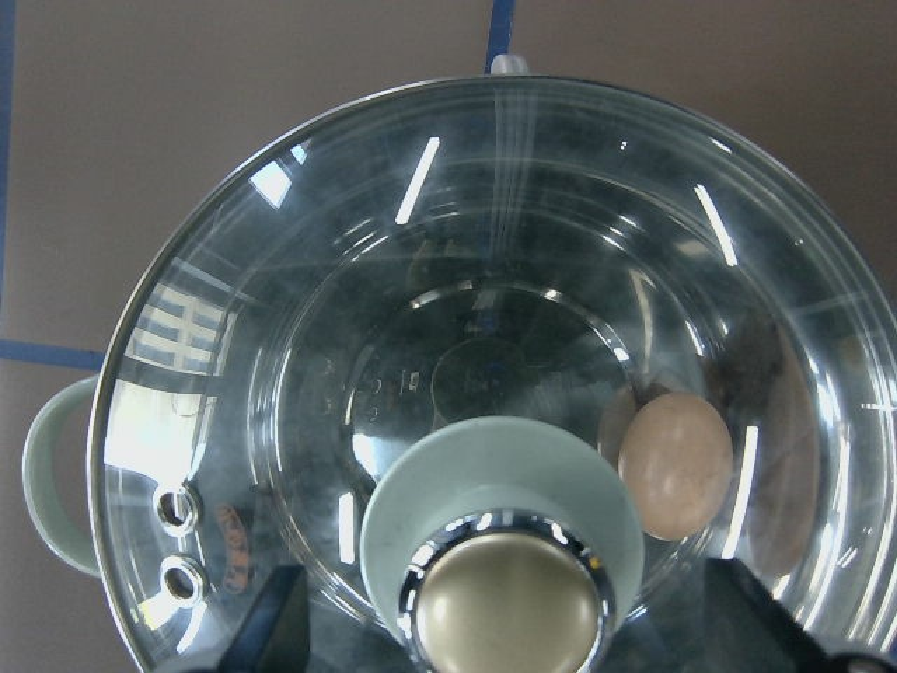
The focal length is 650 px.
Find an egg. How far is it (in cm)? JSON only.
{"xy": [677, 442], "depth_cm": 24.4}
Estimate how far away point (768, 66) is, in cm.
30.4
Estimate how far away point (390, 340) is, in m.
0.269
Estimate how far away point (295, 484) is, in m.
0.252
